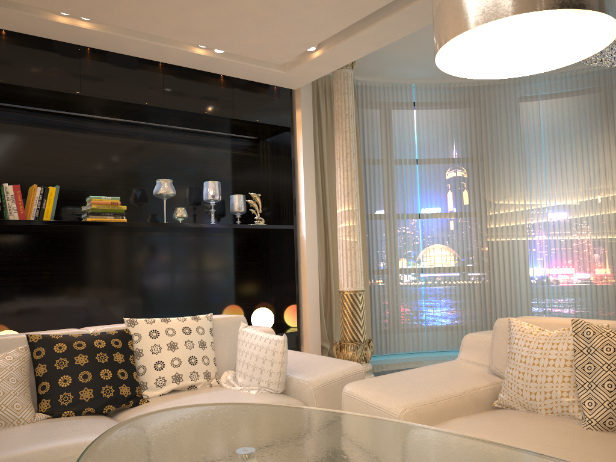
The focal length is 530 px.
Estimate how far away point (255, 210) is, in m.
4.74
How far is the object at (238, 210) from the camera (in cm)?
496.5
